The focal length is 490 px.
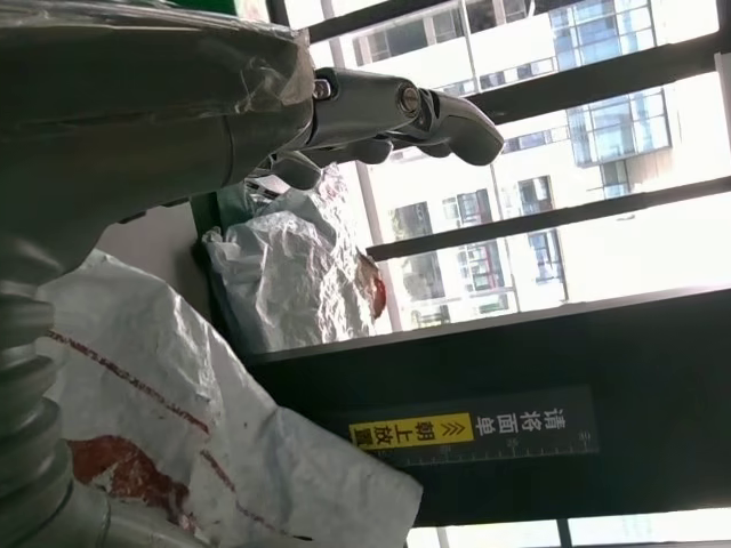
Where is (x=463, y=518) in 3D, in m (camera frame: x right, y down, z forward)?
(0.065, 0.164, 0.324)

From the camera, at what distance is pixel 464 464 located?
0.320 metres

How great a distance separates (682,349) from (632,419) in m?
0.050

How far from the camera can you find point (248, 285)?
0.401 meters

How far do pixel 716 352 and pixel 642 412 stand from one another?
5.3 centimetres

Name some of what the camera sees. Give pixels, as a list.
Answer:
- parcel (178,388)

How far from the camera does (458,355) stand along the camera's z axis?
0.315 metres

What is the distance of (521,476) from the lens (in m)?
0.309

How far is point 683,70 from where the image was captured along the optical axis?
1340 mm

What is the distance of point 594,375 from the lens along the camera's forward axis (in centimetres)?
29.1

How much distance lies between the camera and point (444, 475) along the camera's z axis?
324 mm

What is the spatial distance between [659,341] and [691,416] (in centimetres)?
4.7

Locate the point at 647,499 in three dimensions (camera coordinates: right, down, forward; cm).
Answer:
(17.0, 13.6, 28.7)

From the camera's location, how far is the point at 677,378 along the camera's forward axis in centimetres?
27.7

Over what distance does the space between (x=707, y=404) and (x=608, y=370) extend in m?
0.056
